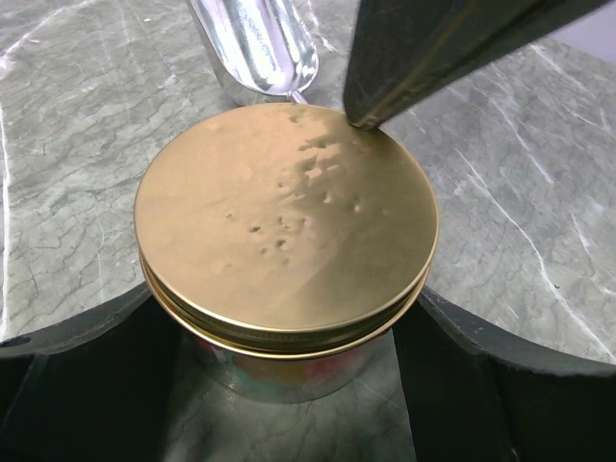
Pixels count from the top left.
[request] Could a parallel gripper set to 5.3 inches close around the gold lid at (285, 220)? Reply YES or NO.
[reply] YES
